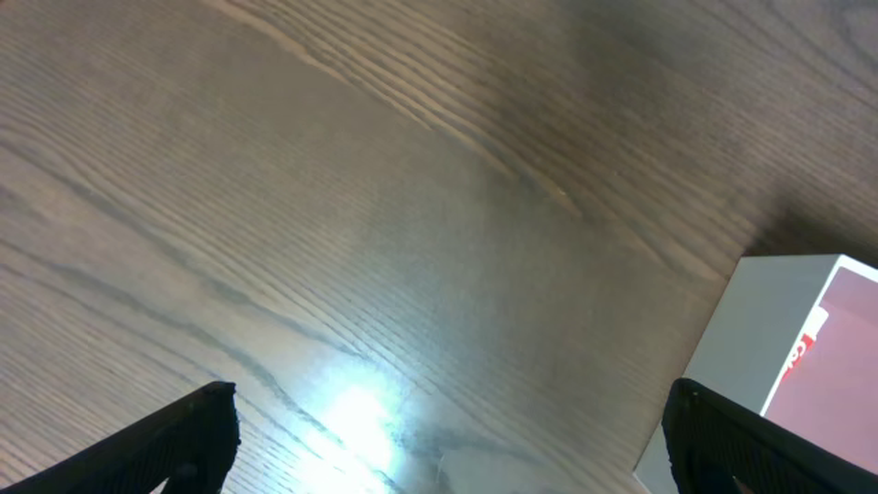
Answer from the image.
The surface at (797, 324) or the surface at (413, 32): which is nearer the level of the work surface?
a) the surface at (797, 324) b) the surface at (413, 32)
b)
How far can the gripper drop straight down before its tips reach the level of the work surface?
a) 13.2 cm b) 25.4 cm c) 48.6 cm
b)
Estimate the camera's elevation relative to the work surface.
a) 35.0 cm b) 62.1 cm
a)
